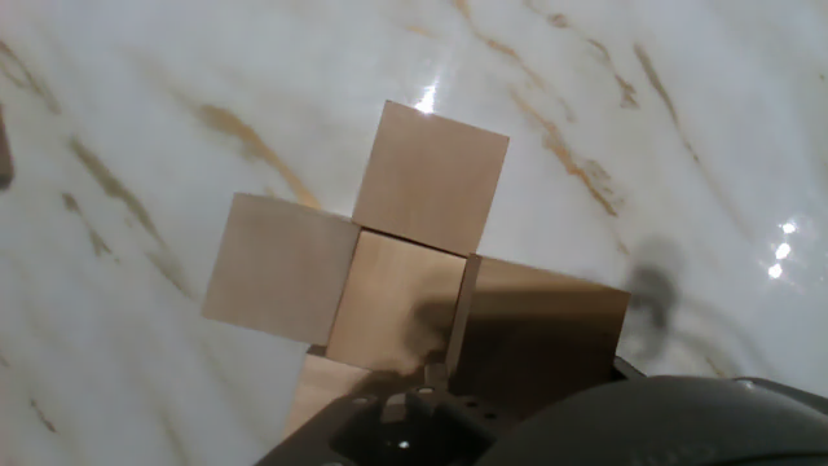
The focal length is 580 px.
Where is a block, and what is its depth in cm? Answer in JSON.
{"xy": [432, 174], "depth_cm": 26.0}
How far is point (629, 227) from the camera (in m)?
0.323
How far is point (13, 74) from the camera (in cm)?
31.8
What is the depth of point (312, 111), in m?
0.319
